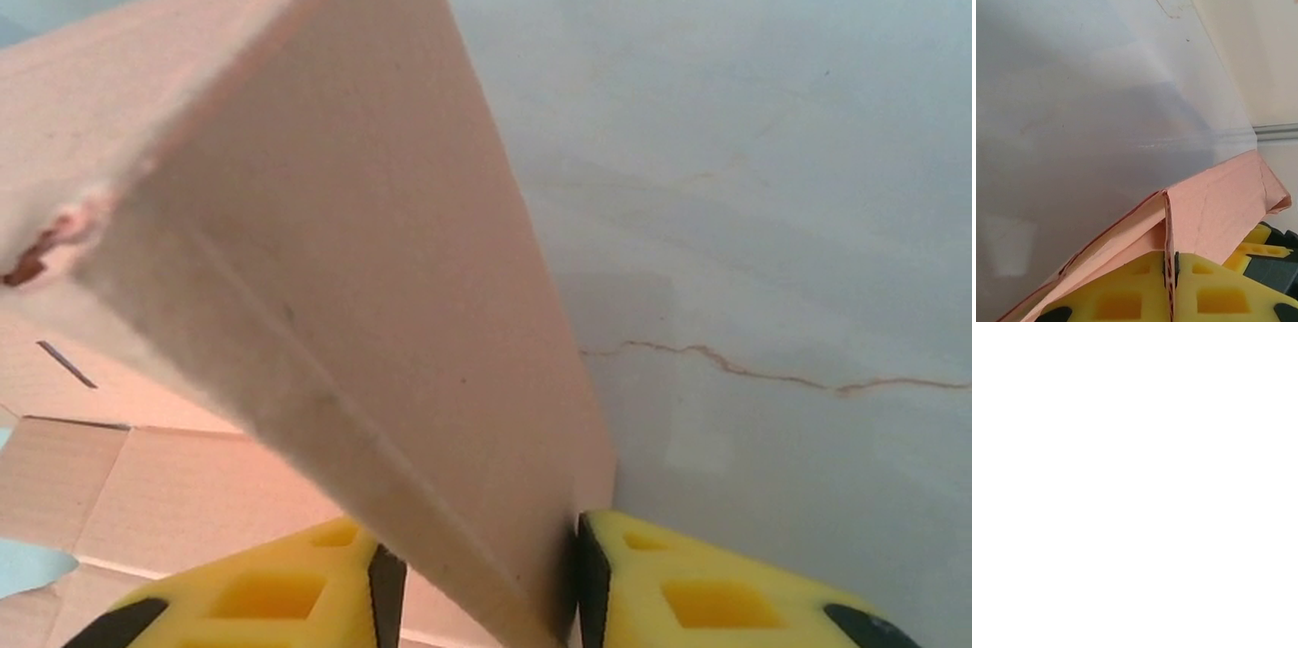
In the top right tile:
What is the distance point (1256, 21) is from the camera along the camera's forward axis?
423 mm

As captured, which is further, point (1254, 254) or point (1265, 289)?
point (1254, 254)

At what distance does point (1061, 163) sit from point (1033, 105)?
1.33 inches

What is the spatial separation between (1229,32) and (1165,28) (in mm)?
197

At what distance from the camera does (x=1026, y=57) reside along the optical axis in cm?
15.7

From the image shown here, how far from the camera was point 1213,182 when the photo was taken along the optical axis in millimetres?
166

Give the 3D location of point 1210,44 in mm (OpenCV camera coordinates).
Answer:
(98, -157, 417)

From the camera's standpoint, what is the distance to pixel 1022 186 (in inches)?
6.00

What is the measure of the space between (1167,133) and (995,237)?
183 mm

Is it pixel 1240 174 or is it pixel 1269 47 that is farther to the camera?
pixel 1269 47

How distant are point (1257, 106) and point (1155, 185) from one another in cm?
47.4

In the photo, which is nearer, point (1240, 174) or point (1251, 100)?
point (1240, 174)

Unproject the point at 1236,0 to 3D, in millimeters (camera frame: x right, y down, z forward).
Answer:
(128, -206, 392)

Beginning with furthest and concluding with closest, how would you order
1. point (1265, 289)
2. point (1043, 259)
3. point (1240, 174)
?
point (1240, 174) → point (1043, 259) → point (1265, 289)

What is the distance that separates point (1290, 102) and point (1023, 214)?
2.014 ft

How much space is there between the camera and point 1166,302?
0.065m

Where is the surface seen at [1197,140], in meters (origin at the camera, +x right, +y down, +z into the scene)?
(0.068, -0.023, 0.358)

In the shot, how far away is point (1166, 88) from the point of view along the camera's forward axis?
29.3cm

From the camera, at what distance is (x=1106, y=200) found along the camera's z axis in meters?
0.208

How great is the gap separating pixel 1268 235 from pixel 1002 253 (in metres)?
0.199

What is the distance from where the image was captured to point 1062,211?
0.570ft

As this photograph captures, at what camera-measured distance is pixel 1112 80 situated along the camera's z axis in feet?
0.714

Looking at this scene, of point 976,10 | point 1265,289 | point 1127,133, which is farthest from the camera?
point 1127,133
